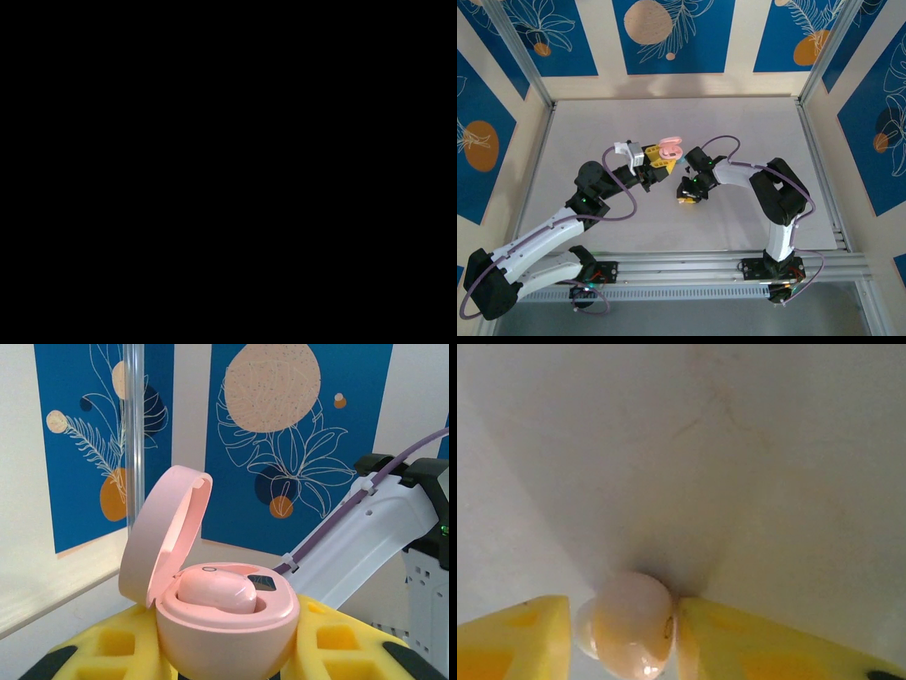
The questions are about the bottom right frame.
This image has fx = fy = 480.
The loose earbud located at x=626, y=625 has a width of 1.6 centimeters.
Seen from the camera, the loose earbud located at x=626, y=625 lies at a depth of 8.2 centimeters.
